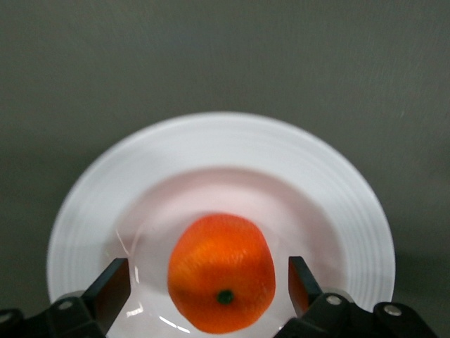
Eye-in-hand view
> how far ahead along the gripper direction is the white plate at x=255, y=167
Approx. 1.3 centimetres.
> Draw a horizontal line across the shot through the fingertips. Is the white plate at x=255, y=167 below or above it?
Above.
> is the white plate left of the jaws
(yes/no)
No.
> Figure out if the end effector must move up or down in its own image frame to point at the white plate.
Up.
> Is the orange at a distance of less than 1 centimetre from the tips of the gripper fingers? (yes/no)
No.
